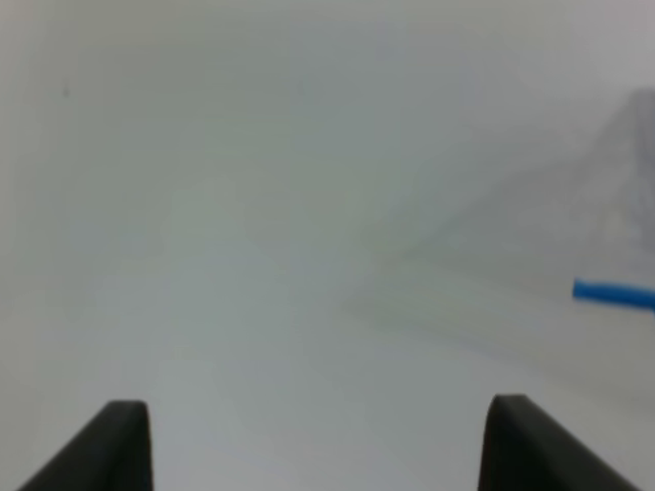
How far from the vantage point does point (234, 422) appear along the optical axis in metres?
0.368

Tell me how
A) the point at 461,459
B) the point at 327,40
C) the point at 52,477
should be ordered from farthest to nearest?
the point at 327,40 → the point at 461,459 → the point at 52,477

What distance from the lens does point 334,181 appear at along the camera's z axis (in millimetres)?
419

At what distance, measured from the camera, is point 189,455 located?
362mm

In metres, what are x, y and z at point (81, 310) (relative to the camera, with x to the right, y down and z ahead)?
(-0.122, 0.032, 0.395)

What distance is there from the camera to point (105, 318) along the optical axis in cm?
39.3

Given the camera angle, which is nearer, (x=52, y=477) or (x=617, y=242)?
(x=52, y=477)

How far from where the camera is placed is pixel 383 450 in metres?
0.359

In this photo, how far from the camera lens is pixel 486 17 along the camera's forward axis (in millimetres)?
458

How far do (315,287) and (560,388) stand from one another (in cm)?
12.2

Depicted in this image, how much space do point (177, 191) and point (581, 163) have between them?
0.208 meters

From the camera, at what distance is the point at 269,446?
0.362m

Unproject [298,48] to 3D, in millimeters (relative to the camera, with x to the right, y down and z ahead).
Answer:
(-17, -111, 456)

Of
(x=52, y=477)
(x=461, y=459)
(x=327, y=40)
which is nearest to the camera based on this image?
(x=52, y=477)

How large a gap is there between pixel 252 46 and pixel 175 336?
176 mm

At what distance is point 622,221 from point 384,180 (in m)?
0.118

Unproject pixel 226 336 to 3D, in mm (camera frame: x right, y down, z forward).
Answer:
(-49, 44, 385)

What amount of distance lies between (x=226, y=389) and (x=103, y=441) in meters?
0.276

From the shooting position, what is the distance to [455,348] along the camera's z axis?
0.378 m

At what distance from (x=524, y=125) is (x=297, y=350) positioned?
0.169 meters

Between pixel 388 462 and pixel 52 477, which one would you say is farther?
pixel 388 462

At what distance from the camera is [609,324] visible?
1.244 ft

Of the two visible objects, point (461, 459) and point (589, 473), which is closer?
point (589, 473)
